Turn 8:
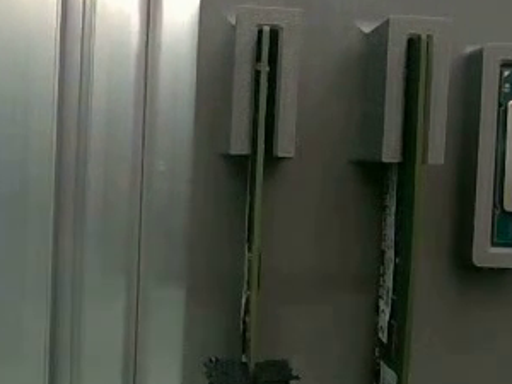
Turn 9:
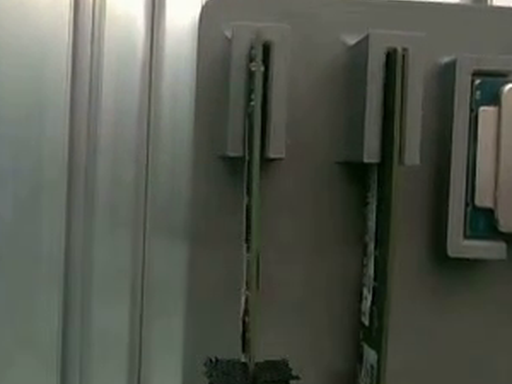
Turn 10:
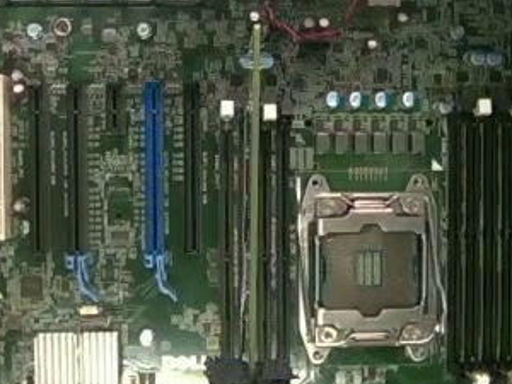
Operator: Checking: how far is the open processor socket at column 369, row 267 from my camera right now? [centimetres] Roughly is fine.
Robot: 37
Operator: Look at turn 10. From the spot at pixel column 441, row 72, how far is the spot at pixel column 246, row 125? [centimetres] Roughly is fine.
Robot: 11
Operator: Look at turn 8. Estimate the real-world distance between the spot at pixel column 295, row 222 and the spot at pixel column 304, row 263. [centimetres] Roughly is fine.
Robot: 1
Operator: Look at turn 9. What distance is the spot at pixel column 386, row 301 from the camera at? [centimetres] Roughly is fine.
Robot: 18
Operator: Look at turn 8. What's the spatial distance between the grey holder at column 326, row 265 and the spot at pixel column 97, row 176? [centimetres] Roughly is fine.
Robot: 7
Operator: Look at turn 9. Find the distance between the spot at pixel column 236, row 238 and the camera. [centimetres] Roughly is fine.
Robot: 20
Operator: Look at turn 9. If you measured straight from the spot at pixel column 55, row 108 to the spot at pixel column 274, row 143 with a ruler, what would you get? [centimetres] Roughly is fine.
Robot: 7
